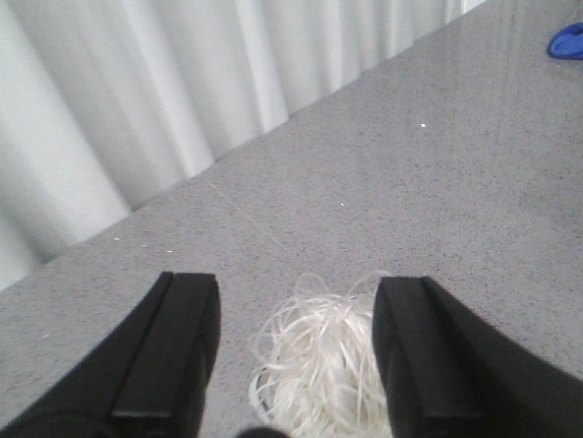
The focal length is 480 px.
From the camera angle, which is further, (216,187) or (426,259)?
(216,187)

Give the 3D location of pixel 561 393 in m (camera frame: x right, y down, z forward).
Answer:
(0.039, 0.025, 0.070)

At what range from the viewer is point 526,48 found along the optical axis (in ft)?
2.436

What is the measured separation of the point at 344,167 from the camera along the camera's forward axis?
61.7 cm

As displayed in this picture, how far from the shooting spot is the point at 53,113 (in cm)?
50.7

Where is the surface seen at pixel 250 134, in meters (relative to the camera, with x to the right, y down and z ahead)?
(-0.060, -0.124, 0.701)

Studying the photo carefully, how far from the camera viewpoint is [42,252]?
0.602 m

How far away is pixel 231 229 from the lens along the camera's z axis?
571 mm

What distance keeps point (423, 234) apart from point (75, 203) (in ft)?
1.328

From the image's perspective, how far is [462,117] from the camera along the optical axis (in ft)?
2.124

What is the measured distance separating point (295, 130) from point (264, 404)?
16.23 inches

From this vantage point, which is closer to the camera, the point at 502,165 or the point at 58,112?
the point at 58,112

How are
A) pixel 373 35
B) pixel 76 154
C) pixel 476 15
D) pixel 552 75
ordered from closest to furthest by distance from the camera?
pixel 76 154 < pixel 552 75 < pixel 373 35 < pixel 476 15

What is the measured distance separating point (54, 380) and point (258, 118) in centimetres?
41.0

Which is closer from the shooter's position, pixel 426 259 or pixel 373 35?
pixel 426 259

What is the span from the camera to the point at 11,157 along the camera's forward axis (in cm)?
53.3

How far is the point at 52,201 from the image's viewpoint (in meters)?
0.575

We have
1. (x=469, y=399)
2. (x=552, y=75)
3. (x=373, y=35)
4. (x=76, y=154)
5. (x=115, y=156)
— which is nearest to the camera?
(x=469, y=399)

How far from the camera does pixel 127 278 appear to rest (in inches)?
21.47

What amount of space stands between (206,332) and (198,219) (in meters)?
0.502

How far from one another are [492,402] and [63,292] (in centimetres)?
55.0

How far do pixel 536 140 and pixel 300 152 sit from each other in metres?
0.298

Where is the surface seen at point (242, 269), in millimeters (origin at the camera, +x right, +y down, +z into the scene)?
(-53, 54, 526)
